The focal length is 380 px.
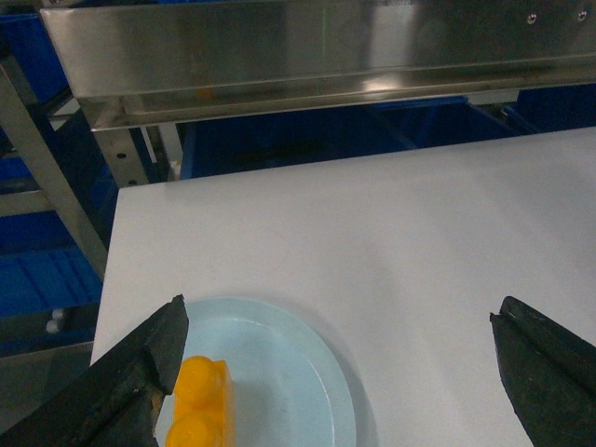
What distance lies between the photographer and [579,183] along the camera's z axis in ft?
1.451

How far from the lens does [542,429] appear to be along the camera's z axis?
0.268ft

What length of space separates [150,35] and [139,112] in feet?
0.241

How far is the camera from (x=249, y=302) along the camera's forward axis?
0.299 metres

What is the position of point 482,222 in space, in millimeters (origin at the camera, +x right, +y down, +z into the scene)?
(185, -10, 392)

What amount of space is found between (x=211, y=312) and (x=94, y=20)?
0.793ft

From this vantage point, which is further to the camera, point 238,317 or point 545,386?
point 238,317

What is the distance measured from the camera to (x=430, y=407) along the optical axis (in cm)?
25.7

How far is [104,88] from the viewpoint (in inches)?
12.58

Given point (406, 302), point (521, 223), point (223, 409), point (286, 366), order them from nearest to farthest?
1. point (223, 409)
2. point (286, 366)
3. point (406, 302)
4. point (521, 223)

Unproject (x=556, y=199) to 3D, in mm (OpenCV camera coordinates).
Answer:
(282, -36, 420)

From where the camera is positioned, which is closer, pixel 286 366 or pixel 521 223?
pixel 286 366

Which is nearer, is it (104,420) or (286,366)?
(104,420)

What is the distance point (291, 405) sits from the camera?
0.249 metres

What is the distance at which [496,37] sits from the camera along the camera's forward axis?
1.216 ft

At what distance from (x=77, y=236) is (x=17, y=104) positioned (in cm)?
20.3

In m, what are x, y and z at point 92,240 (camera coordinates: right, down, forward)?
(-0.317, 0.013, 0.558)

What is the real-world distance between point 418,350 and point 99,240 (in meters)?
0.489

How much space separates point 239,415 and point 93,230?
0.419 metres

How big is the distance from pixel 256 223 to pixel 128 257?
12.4 cm

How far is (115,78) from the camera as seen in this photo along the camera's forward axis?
31.6 centimetres

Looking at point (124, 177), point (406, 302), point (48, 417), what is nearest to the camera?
point (48, 417)

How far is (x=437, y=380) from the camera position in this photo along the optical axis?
0.887ft
